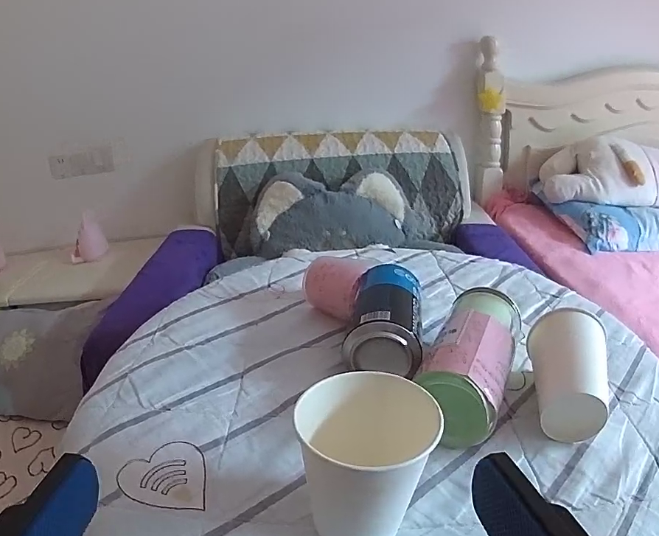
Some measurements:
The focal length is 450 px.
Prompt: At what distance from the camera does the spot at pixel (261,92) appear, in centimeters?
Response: Its depth is about 127.7 centimeters.

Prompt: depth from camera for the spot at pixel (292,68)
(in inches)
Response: Roughly 49.3 inches from the viewpoint.

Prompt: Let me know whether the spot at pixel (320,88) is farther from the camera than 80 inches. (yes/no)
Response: No.

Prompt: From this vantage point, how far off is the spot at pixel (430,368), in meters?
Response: 0.293 meters, roughly.

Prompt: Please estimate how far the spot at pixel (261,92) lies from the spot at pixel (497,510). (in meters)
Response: I get 1.342 meters.

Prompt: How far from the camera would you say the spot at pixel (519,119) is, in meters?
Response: 1.283 meters, roughly.

